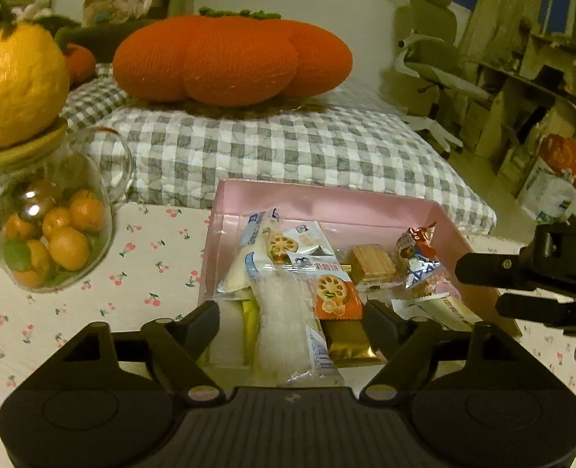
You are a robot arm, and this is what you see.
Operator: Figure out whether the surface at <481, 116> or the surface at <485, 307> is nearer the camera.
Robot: surface at <485, 307>
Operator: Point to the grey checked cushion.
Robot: <274, 149>
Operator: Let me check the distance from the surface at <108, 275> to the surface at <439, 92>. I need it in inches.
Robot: 79.0
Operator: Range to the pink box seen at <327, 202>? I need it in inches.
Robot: 12.7
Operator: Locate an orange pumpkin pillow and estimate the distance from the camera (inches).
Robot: <229, 65>, 11.2 inches
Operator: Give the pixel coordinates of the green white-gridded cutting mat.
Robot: green white-gridded cutting mat not visible
